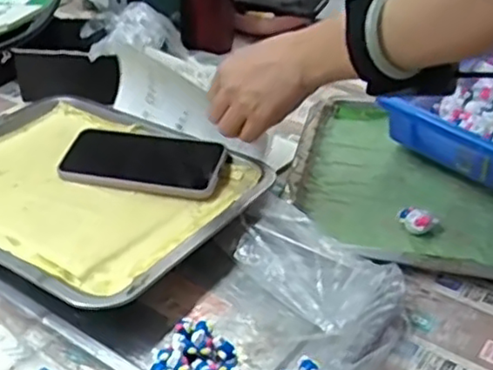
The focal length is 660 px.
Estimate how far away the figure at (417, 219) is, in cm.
59.5
